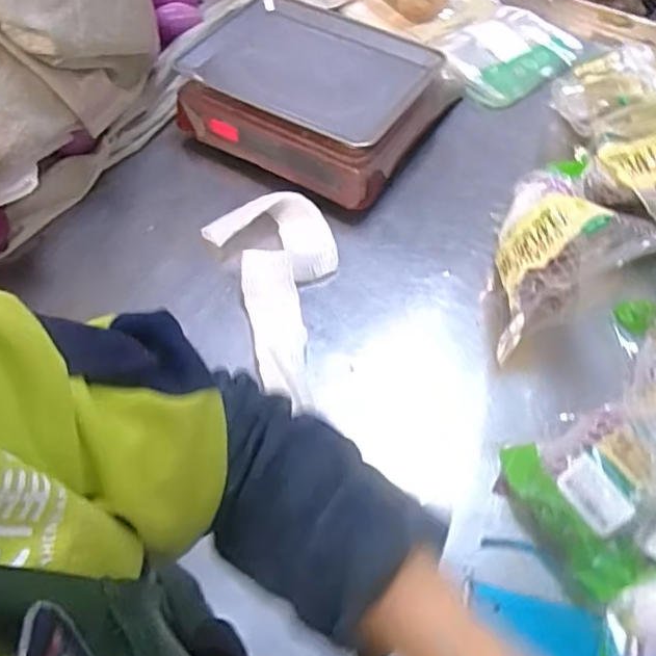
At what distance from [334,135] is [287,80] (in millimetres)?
147

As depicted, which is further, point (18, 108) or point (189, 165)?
point (189, 165)

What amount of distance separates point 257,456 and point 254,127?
636 millimetres

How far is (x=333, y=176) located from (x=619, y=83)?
0.433m

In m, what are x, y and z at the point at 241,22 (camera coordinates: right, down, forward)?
(-0.138, -0.487, 0.962)

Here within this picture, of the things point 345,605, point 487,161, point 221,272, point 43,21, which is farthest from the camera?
point 487,161

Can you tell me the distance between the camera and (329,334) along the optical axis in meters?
0.777

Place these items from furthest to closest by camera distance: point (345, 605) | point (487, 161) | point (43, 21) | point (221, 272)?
1. point (487, 161)
2. point (221, 272)
3. point (43, 21)
4. point (345, 605)

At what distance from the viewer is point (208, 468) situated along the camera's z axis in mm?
325

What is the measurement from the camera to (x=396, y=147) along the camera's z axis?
2.792 feet

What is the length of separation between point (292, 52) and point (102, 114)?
299 millimetres

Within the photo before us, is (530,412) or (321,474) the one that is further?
(530,412)

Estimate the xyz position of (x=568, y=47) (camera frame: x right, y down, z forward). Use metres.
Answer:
(0.420, -0.489, 1.037)

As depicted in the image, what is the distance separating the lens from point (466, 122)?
0.986 metres

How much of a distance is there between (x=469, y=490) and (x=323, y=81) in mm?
577

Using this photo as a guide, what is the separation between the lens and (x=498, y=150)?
96.0cm

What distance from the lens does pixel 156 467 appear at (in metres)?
0.302

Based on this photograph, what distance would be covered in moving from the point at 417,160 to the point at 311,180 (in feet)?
0.577

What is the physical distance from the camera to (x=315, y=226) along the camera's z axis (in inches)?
32.22

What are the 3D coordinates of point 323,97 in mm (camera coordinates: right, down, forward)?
(-6, -325, 860)

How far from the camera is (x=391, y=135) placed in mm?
836

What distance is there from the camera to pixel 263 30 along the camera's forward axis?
964mm

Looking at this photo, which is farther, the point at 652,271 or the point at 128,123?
the point at 128,123
